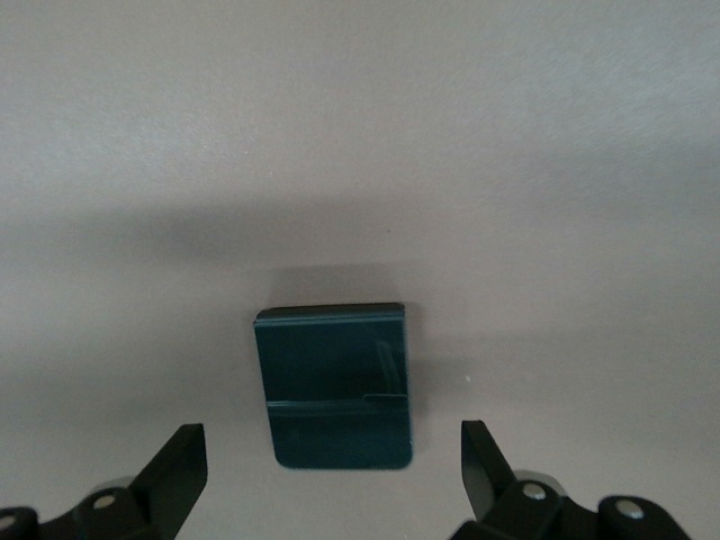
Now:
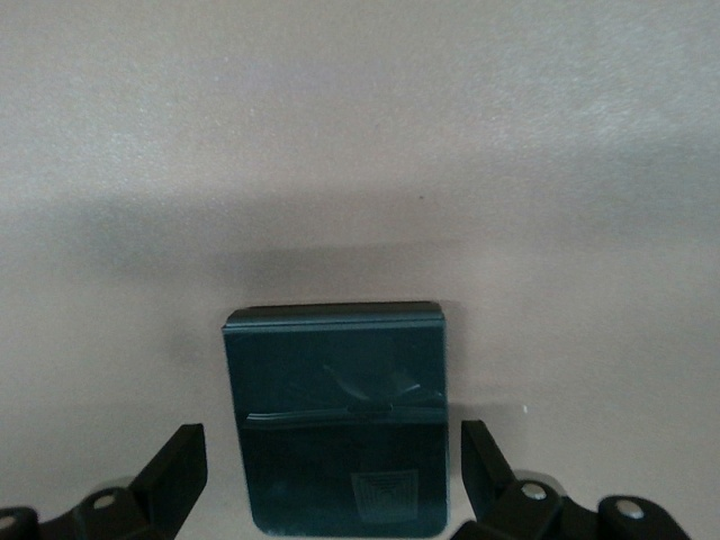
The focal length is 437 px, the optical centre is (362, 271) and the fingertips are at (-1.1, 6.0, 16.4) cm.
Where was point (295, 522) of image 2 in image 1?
[305, 459]
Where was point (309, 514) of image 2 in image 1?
[315, 454]
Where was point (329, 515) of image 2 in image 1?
[329, 455]
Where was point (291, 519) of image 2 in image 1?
[303, 457]
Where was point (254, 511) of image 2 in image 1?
[277, 452]
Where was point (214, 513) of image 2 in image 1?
[247, 458]
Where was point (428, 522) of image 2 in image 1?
[397, 457]
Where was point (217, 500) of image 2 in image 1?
[249, 450]
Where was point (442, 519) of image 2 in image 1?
[408, 455]
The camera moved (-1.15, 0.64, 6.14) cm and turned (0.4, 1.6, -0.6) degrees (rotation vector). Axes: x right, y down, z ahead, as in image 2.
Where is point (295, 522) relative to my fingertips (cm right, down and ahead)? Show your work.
In image 1: (305, 459)
Lens distortion: small
With the camera's turn undone = (305, 459) rotated by (-0.4, -1.6, 0.6) degrees = (290, 463)
Parallax in y = 463 - 522 = -59 px
Pixels from centre = 463 - 271 = 192 px
Depth = (focal length * move down - pixels from centre * move ahead) / parallax = (437 * 0.64 - 192 * 6.14) / (-59) = (279.68 - 1178.88) / (-59) = -899.2 / (-59) = 15.2 cm
Right of the camera = (x - centre x) * depth / focal length = (295 - 362) * 15.2 / 437 = -2.3 cm
Down from the camera = (y - centre y) * depth / focal length = (522 - 271) * 15.2 / 437 = 8.7 cm
Offset = (right, down, depth) - fingertips = (-2.3, 8.7, 15.2) - (-1.1, 6.0, 16.4) = (-1.2, 2.7, -1.2) cm
Between the fingers? no
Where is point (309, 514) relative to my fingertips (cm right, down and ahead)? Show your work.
In image 1: (315, 454)
Lens distortion: small
With the camera's turn undone = (315, 454) rotated by (-0.4, -1.6, 0.6) degrees = (301, 458)
Parallax in y = 458 - 514 = -56 px
Pixels from centre = 458 - 271 = 187 px
Depth = (focal length * move down - pixels from centre * move ahead) / parallax = (437 * 0.64 - 187 * 6.14) / (-56) = (279.68 - 1148.18) / (-56) = -868.5 / (-56) = 15.5 cm
Right of the camera = (x - centre x) * depth / focal length = (309 - 362) * 15.5 / 437 = -1.9 cm
Down from the camera = (y - centre y) * depth / focal length = (514 - 271) * 15.5 / 437 = 8.6 cm
Offset = (right, down, depth) - fingertips = (-1.9, 8.6, 15.5) - (-1.1, 6.0, 16.4) = (-0.8, 2.6, -0.9) cm
Between the fingers? no
